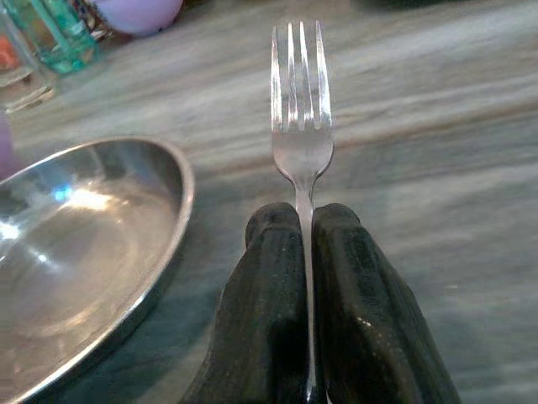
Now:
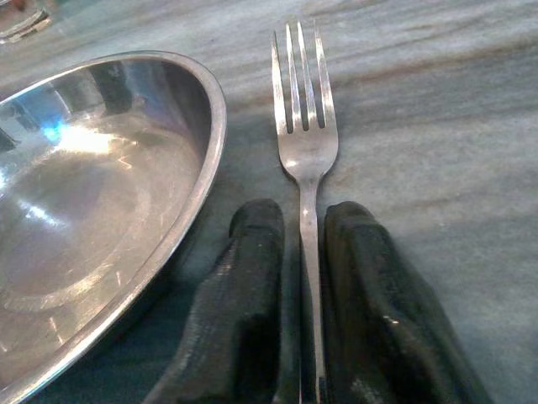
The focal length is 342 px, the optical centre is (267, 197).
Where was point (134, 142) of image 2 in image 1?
[125, 202]
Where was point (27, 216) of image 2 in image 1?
[36, 262]
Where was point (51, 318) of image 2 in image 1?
[55, 342]
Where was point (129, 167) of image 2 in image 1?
[121, 222]
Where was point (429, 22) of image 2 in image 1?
[353, 111]
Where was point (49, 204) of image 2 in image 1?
[54, 252]
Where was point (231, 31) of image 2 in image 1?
[206, 111]
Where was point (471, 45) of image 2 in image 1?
[378, 131]
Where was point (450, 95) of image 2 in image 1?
[359, 169]
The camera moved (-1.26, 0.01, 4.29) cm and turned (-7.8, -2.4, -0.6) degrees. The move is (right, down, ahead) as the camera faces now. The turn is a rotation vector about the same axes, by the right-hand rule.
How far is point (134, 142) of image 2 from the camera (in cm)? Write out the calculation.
In image 1: (125, 202)
Lens distortion: small
Without the rotation = (125, 202) rotated by (7.8, 2.4, 0.6) degrees = (141, 154)
Parallax in y = 154 - 142 = 12 px
Pixels from centre = 154 - 197 = -43 px
Depth = (focal length * move down - pixels from centre * move ahead) / parallax = (342 * 0.01 - (-43) * 4.29) / 12 = (3.42 - (-184.47)) / 12 = 187.89 / 12 = 15.7 cm
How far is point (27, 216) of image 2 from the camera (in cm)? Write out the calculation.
In image 1: (36, 262)
Lens distortion: small
Without the rotation = (36, 262) rotated by (7.8, 2.4, 0.6) degrees = (59, 211)
Parallax in x = 59 - 27 = 32 px
Pixels from centre = 59 - 267 = -208 px
Depth = (focal length * move right - pixels from centre * move ahead) / parallax = (342 * (-1.26) - (-208) * 4.29) / 32 = (-430.92 - (-892.32)) / 32 = 461.4 / 32 = 14.4 cm
